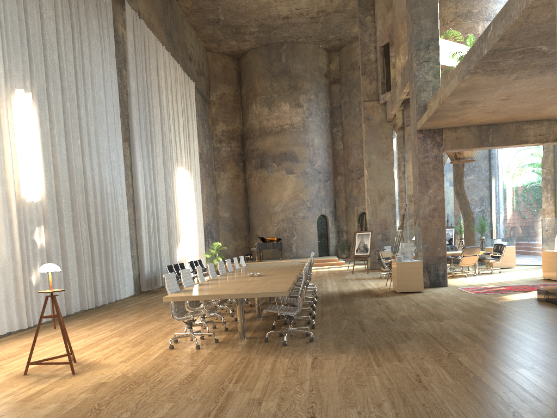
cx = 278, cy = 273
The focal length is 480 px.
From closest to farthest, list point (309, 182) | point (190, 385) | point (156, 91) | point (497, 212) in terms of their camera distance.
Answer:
point (190, 385) < point (156, 91) < point (309, 182) < point (497, 212)

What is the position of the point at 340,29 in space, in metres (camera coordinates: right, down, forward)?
(3.07, -12.05, 23.58)

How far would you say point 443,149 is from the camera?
1159 cm

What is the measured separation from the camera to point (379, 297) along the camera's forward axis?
10.6 meters

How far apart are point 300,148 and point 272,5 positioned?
6863 mm

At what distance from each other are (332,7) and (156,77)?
9620mm

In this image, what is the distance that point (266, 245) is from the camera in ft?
79.2

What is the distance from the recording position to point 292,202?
25.3 m

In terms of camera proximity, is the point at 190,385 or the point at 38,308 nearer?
the point at 190,385

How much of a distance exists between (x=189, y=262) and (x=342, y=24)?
14.7m

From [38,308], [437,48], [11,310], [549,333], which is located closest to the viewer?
[549,333]

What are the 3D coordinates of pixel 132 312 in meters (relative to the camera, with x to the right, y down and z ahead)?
(-3.20, 0.85, 10.46)

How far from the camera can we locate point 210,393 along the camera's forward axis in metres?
4.50

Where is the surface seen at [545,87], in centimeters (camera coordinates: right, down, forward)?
(481, -335, 862)

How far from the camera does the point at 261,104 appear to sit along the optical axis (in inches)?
999

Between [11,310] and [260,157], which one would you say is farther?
[260,157]

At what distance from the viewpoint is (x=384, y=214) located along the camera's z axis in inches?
733

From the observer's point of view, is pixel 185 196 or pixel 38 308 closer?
pixel 38 308

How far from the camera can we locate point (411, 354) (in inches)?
216

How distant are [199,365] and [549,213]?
562 inches

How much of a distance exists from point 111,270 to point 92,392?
7.76 meters

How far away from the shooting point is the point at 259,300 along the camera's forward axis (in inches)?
345

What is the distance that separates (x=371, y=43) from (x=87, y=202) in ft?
42.2
